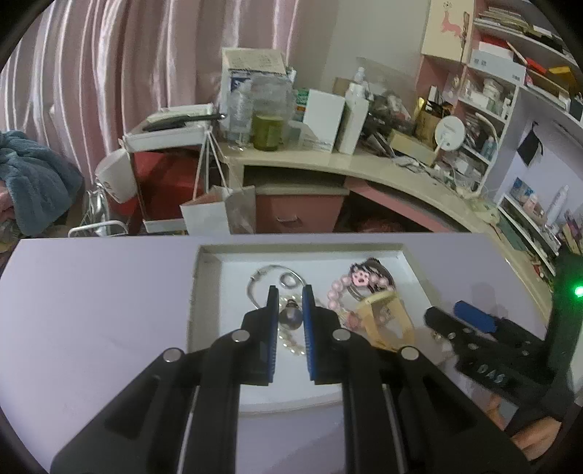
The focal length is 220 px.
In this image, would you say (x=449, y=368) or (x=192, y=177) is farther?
(x=192, y=177)

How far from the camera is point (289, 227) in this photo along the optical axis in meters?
0.739

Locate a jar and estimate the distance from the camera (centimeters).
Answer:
(267, 131), 53.8 centimeters

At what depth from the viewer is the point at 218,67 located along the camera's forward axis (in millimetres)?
616

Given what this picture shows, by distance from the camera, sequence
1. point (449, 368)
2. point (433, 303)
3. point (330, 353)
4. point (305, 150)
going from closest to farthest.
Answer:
1. point (330, 353)
2. point (449, 368)
3. point (433, 303)
4. point (305, 150)

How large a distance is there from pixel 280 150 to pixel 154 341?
0.557 metres

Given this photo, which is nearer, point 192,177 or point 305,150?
point 192,177

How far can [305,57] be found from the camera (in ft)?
2.229

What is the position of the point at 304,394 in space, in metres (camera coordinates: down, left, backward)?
(0.144, -0.012, -0.170)

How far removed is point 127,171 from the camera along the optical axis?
1.278 ft

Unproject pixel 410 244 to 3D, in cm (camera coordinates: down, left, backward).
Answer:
(1.1, -21.5, -36.3)

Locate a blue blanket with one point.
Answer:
(32, 186)

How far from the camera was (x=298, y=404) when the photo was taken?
0.531 feet

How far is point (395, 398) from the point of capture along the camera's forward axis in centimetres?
5.5

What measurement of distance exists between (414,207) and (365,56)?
71.2 cm

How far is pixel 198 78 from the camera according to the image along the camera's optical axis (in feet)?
2.006

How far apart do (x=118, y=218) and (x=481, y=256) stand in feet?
3.208

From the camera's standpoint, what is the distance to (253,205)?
597mm

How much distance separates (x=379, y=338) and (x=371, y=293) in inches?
2.84

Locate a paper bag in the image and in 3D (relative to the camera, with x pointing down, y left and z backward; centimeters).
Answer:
(218,215), at (-5.3, 16.9, -50.5)
